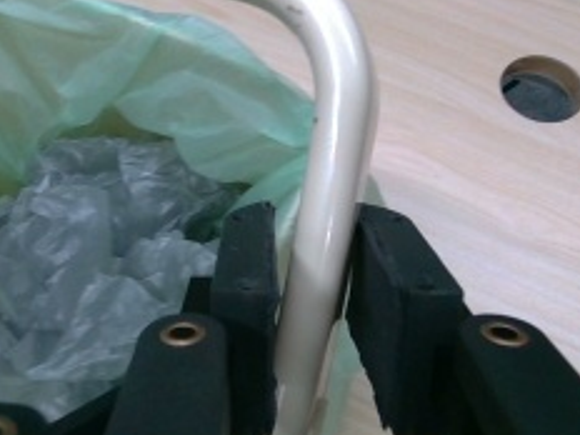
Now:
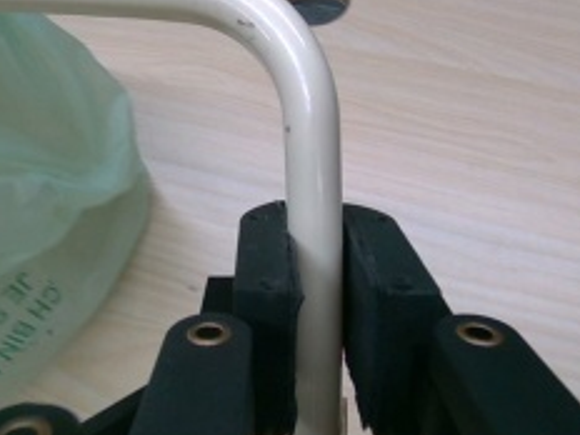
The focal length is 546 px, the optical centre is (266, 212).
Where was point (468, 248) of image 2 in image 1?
out of view
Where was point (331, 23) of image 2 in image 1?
[562, 121]
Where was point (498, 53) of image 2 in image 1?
out of view
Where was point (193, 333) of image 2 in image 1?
on the gripper
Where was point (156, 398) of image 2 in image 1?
on the gripper
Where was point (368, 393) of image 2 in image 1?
on the gripper
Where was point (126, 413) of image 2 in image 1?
on the gripper
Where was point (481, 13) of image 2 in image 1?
out of view
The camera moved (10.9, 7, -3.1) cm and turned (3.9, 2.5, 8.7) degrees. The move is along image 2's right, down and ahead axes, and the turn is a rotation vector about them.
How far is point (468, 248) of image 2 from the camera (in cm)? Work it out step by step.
Match in image 1: out of view, so can't triangulate
Depth by eye ≈ 28.0 cm
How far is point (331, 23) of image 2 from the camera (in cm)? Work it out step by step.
Match in image 1: (562, 121)
Lens distortion: small
Corrected for the turn = (562, 121) rotated by (-3.9, -2.5, -8.7) degrees = (515, 120)
Parallax in x = 515 - 331 = 184 px
Pixels from centre = 515 - 266 = 249 px
Depth = (focal length * move right - pixels from centre * move ahead) / parallax = (546 * 10.9 - 249 * (-3.1)) / 184 = (5951.4 - (-771.9)) / 184 = 6723.3 / 184 = 36.5 cm
